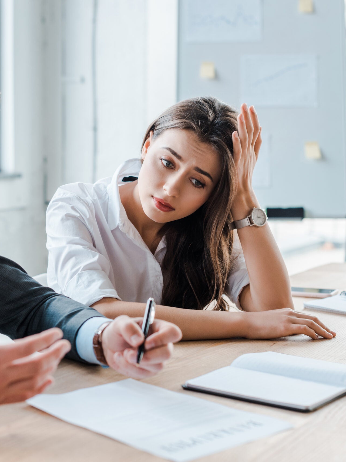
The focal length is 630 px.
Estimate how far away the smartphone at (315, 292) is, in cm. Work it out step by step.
Opposite edges: (291, 290), (338, 292)
True span parallel to the image plane ≈ 14.0 cm
Span in pixels = √((338 - 291)² + (292 - 290)²) = 47 px
Depth = focal length · true span / span in pixels = 630 · 14.0 / 47 = 187.7 cm
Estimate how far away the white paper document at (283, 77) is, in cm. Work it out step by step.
Opposite edges: (240, 80), (317, 80)
True span parallel to the image plane ≈ 36.4 cm
Span in pixels = 317 - 240 = 77 px
Depth = focal length · true span / span in pixels = 630 · 36.4 / 77 = 297.8 cm
